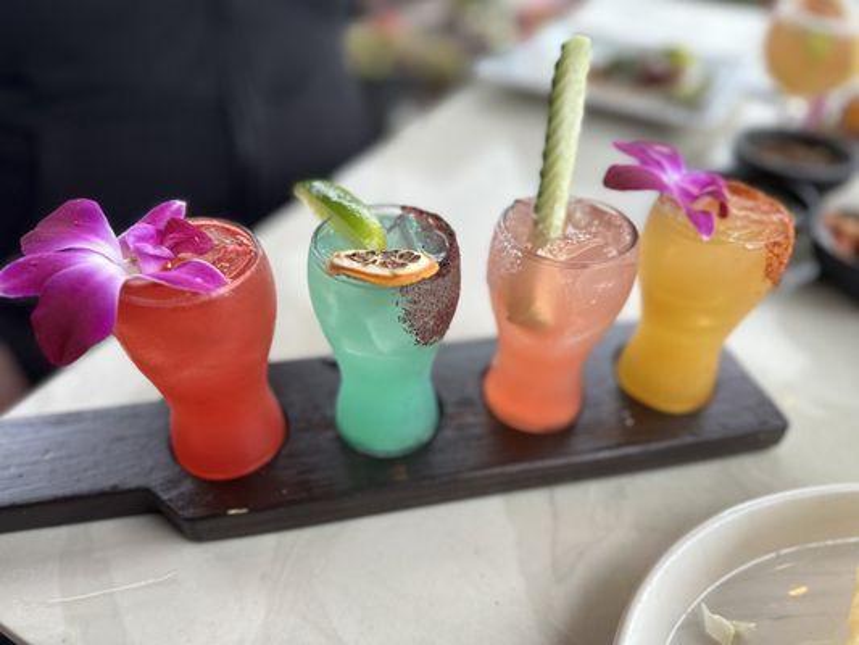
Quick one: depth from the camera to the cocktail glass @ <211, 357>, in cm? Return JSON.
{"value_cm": 43.7}
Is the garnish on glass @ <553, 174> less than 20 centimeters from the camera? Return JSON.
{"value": false}
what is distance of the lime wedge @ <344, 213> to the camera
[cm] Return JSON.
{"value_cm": 44.3}
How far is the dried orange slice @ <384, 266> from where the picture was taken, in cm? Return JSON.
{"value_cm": 42.7}
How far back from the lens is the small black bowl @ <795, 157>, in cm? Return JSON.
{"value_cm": 72.5}
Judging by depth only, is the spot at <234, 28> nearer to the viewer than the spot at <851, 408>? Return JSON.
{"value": false}
